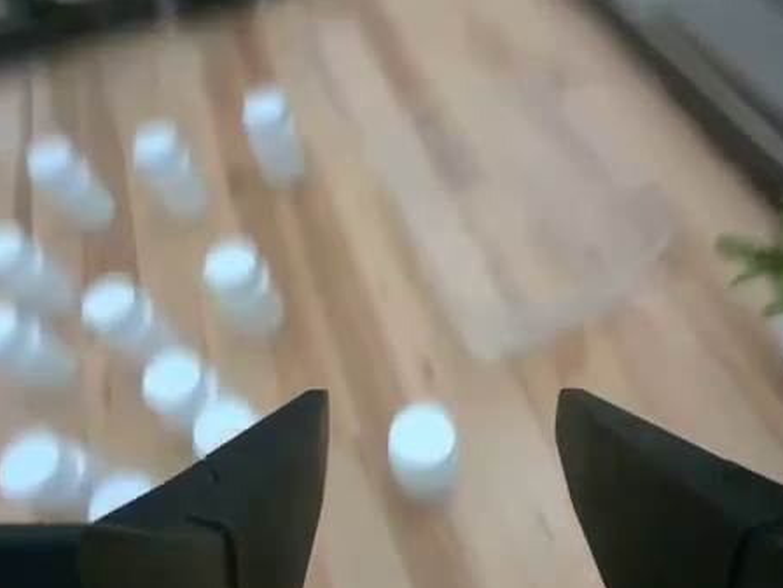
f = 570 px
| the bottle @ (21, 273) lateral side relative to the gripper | left |
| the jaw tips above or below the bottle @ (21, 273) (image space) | below |
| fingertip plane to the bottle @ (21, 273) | 293 millimeters |
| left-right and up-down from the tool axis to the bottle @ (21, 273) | left: 276 millimeters, then down: 61 millimeters |
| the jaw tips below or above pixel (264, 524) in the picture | above |
